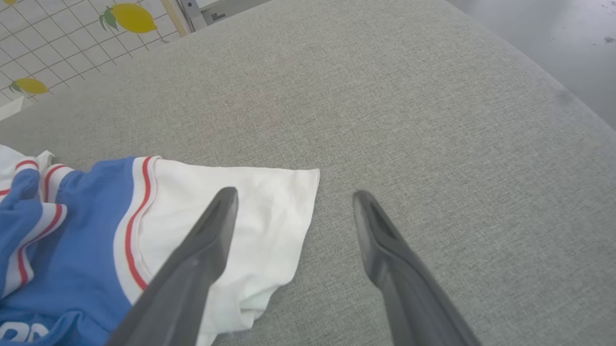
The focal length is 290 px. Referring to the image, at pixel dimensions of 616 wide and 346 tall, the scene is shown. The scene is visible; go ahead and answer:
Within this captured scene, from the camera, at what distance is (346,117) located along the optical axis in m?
0.228

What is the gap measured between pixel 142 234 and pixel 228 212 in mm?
120

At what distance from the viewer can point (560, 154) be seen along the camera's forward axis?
0.201 m

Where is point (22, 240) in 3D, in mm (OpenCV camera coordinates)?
(-177, 42, 163)

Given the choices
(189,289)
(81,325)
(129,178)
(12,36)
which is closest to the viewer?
(189,289)

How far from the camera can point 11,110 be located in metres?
0.681

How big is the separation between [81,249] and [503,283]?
25.3 centimetres

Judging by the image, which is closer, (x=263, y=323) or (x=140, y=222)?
(x=263, y=323)

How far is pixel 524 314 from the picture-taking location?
15.7 cm

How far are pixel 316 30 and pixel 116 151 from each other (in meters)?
0.220

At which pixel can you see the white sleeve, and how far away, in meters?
(278, 206), 0.186 meters

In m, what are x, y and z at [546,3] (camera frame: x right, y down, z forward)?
(0.639, -0.456, 0.794)

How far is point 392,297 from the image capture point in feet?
0.245

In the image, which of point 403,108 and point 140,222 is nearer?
point 140,222

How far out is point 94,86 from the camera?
0.306m

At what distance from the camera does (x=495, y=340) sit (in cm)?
15.2

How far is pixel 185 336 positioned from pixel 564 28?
3.338ft

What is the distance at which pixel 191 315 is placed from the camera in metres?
0.066
